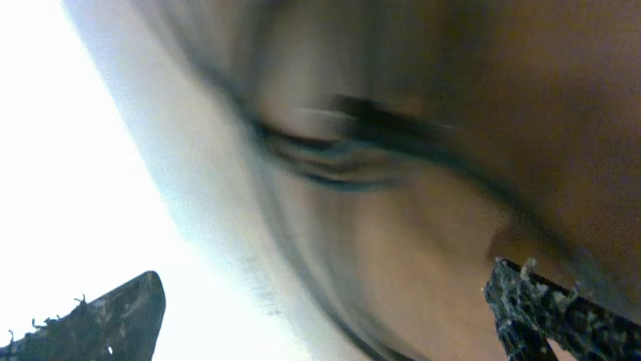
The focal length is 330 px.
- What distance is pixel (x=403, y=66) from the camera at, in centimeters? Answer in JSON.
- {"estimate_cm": 9}
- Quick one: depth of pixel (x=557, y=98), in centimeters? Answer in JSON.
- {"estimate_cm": 7}
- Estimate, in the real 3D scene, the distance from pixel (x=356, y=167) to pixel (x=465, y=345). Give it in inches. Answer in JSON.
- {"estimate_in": 3}
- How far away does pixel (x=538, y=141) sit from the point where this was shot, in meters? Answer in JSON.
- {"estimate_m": 0.07}
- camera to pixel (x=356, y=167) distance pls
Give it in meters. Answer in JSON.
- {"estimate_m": 0.12}
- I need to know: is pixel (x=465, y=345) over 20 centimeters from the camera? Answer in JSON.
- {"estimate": false}
